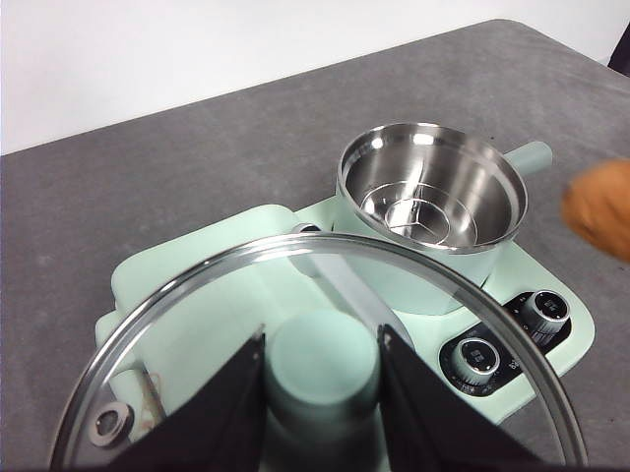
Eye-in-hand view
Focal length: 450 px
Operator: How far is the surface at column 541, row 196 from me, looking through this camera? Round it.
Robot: 0.59 m.
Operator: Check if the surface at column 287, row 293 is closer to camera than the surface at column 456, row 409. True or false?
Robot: False.
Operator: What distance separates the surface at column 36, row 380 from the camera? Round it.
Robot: 0.38 m.
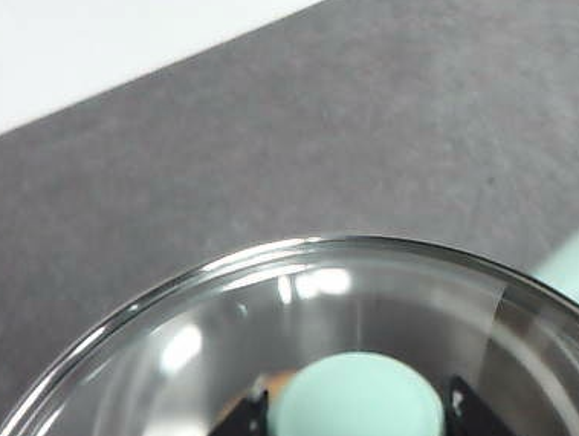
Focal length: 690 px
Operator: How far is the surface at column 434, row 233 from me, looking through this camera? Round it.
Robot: 0.47 m.
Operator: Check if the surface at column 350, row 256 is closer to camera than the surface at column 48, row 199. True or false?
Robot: True.
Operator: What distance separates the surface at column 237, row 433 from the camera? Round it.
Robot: 0.10 m.
